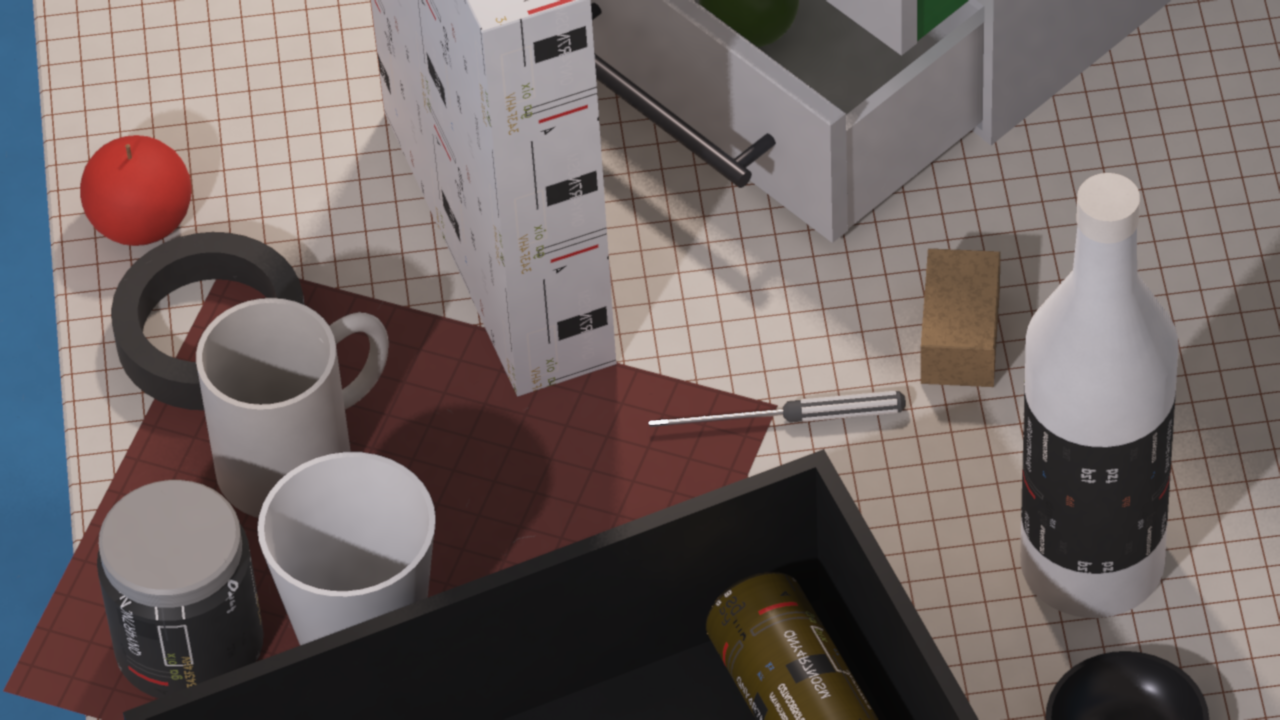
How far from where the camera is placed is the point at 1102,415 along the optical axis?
2.690 meters

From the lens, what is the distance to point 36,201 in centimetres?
396.1

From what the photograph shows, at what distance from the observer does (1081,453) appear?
2.717m

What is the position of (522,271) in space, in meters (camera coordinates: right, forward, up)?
(-0.062, 2.850, 0.047)

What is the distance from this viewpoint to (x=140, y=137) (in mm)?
2987

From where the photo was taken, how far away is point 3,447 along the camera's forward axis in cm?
382.5

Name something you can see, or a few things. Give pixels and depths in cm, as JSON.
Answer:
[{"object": "screwdriver", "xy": [815, 409], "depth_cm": 290.5}, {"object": "jar", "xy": [178, 587], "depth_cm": 274.1}]

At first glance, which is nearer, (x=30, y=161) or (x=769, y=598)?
(x=769, y=598)

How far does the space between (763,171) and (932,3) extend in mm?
149

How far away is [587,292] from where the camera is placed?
288.5 cm

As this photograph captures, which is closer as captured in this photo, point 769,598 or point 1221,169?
point 769,598

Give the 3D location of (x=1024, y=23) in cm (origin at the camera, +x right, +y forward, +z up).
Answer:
(21.1, 297.1, 18.4)

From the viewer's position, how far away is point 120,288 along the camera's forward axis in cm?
295.8

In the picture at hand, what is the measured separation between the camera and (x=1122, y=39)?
306.9 centimetres

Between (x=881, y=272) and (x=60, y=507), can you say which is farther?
(x=60, y=507)

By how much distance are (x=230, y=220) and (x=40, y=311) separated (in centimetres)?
90.7

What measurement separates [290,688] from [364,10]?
1.784 ft

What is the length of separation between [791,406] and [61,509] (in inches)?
39.85
